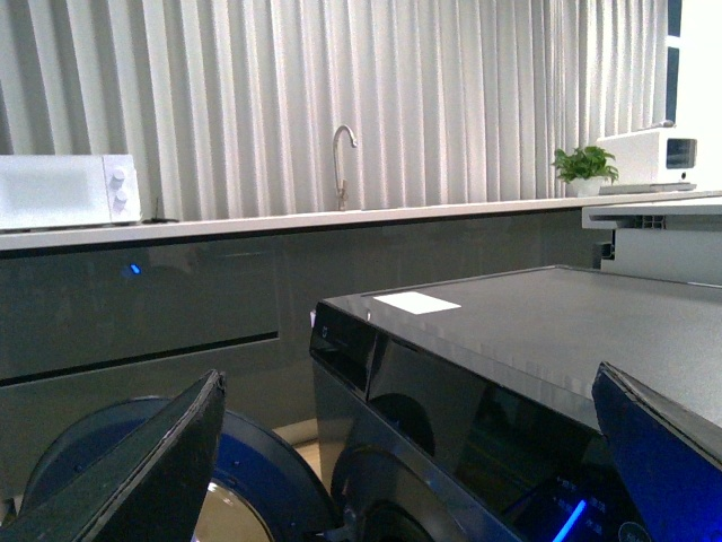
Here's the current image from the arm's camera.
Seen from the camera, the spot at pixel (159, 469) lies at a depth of 7.2 cm.
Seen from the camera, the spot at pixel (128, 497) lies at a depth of 6.5 cm.
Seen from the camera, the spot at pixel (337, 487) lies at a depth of 63.5 cm.
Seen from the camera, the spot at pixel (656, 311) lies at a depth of 54.6 cm.
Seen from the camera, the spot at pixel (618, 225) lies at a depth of 79.9 cm.
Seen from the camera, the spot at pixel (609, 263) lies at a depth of 81.8 cm.
